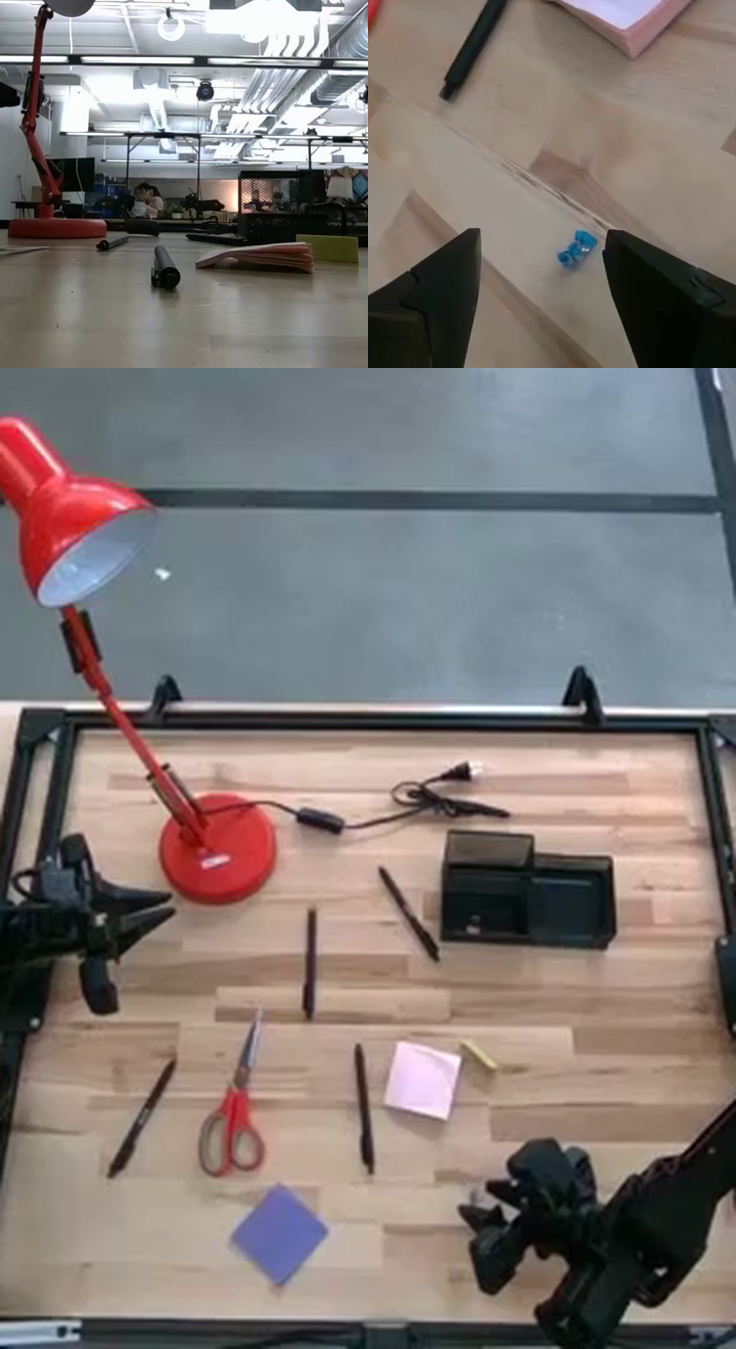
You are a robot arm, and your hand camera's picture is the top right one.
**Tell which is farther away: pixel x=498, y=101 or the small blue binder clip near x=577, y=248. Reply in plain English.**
Pixel x=498, y=101 is the more distant one.

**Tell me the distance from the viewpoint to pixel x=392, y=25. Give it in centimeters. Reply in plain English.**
23.4 cm from the camera.

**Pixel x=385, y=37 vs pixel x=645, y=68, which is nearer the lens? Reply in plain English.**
Pixel x=645, y=68, I think.

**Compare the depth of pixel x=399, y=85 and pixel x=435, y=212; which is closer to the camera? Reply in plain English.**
It's pixel x=435, y=212.

